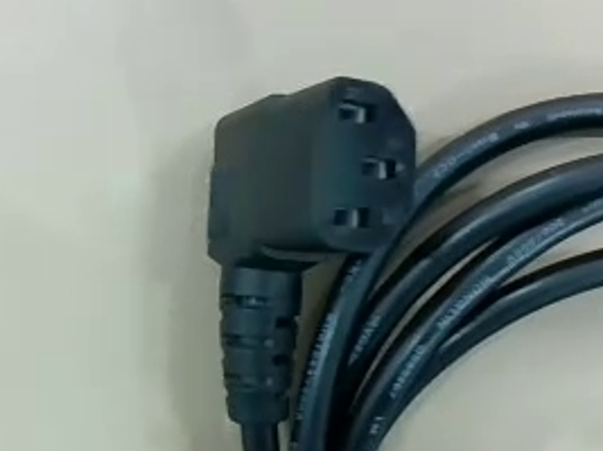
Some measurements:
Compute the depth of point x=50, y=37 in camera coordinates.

137 mm or so.

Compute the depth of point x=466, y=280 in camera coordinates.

137 mm or so.

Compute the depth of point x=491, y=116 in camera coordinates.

142 mm or so.

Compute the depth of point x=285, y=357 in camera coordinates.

133 mm or so.

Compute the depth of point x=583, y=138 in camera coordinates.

144 mm or so.

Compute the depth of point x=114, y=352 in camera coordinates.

146 mm or so.

